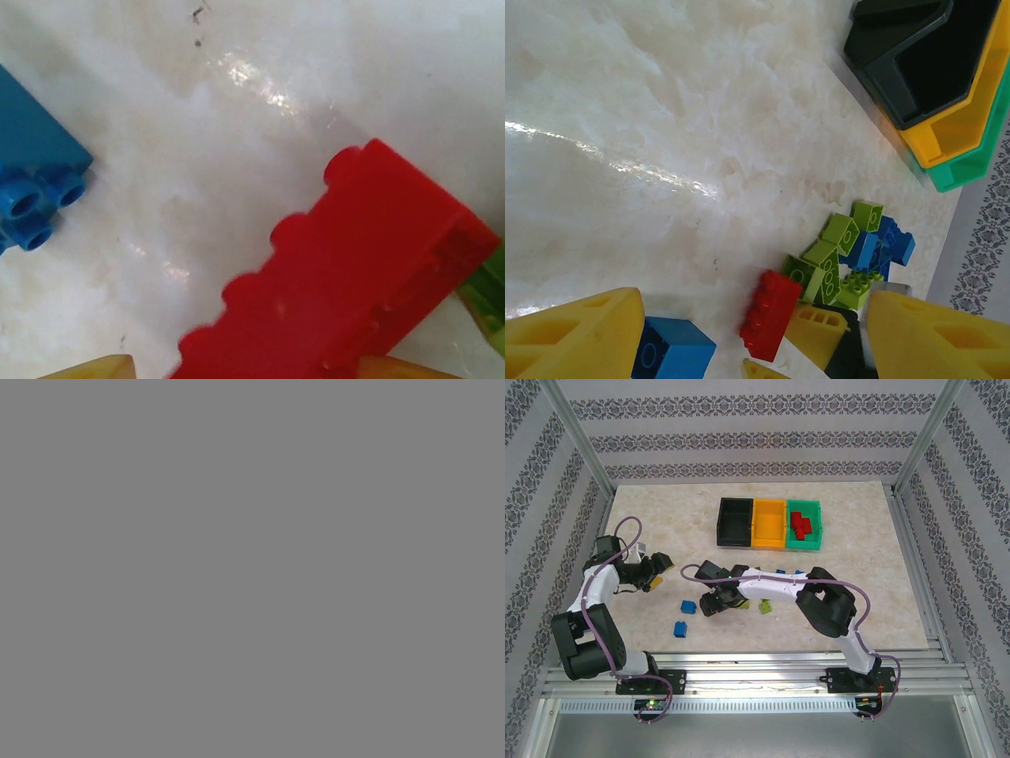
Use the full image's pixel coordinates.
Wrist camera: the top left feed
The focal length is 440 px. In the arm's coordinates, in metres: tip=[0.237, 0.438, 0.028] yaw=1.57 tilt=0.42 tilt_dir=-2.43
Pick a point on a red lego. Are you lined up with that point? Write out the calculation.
Red lego: at (333, 296)
Going straight down, the gripper lands at: (247, 376)
Gap right in the picture ≈ 0.018 m
Gap up in the picture ≈ 0.025 m
Picture right, in the arm's axes = (cos(yaw), sin(yaw)) = (cos(1.57), sin(1.57)) = (0.001, 1.000)
Picture up, in the arm's axes = (-sin(yaw), cos(yaw)) = (-1.000, 0.001)
Move = gap right × picture right + gap up × picture up = 0.018 × (0.001, 1.000) + 0.025 × (-1.000, 0.001) = (-0.025, 0.018) m
Target = tip + move = (0.237, 0.438) + (-0.025, 0.018) = (0.212, 0.456) m
Length of the move = √((-0.025)² + 0.018²) = 0.031 m
Lined up (within 0.02 m)? 0.031 ≥ 0.02, so no
